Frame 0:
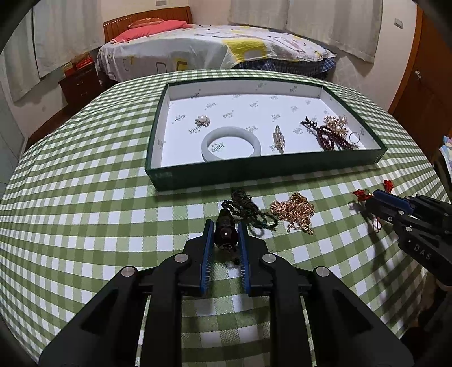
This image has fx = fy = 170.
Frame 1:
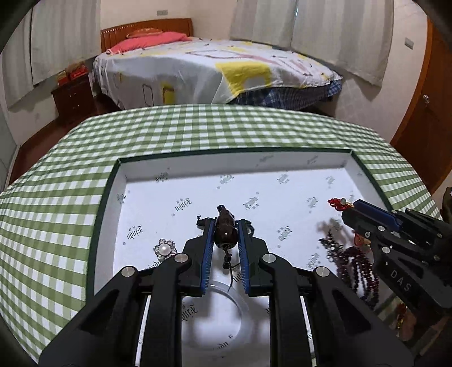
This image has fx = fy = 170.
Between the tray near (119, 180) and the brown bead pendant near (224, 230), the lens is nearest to the brown bead pendant.
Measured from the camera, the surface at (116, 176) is 6 inches away.
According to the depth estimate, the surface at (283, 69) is 21 inches from the camera.
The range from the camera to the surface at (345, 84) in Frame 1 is 44 inches.
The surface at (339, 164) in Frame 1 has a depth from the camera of 9 inches.
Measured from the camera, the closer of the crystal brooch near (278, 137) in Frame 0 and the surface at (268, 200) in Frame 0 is the surface at (268, 200) in Frame 0.
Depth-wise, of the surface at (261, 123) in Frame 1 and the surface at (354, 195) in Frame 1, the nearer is the surface at (354, 195) in Frame 1.
